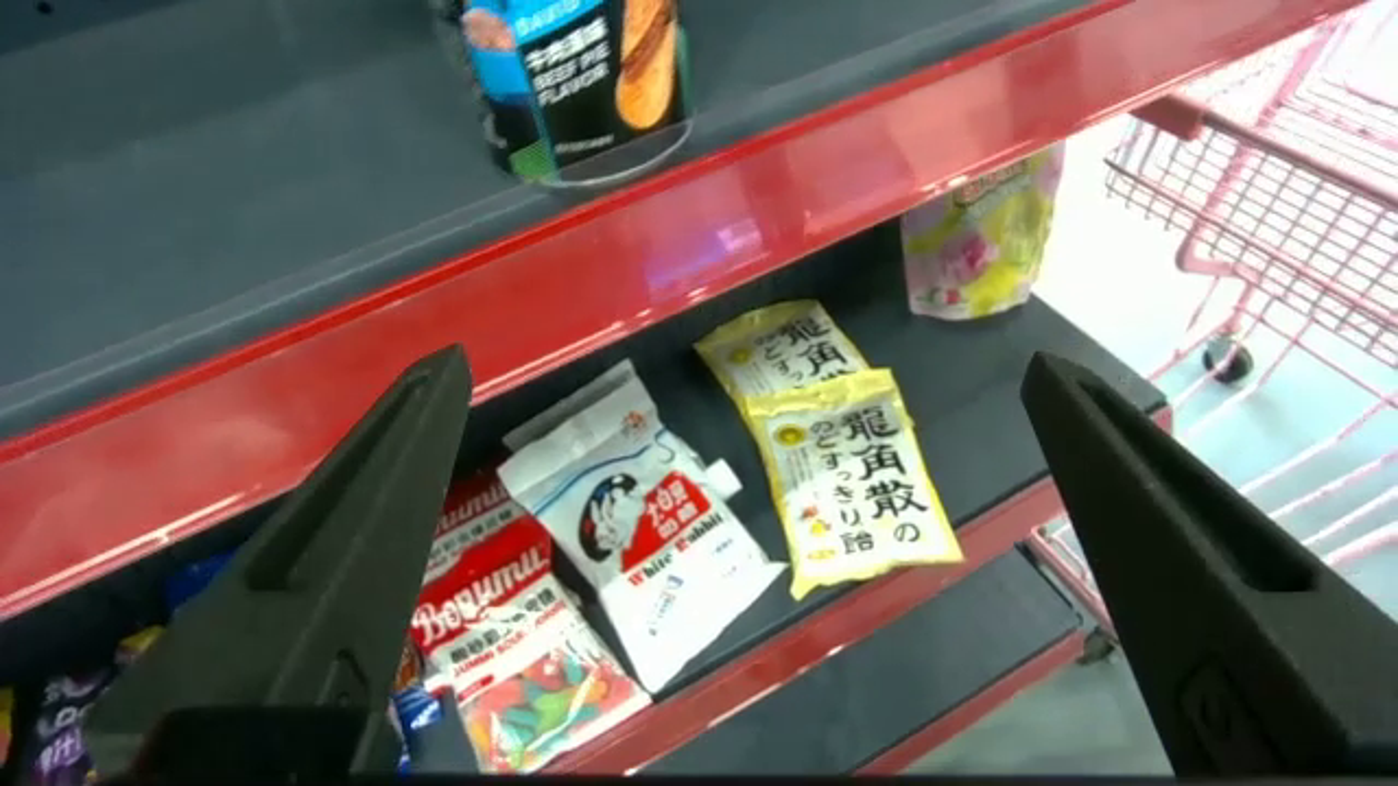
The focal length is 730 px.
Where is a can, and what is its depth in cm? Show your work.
Pixel: (579, 62)
Opposite edges: (477, 91), (689, 91)
Size in pixels = 689 - 477 = 212 px
Physical size: about 5.8 cm
Depth = focal length * physical size / size in pixels = 730 * 5.8 / 212 = 20.0 cm
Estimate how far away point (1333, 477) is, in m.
1.075
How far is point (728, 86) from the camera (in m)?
0.230
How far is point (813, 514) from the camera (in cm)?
57.1
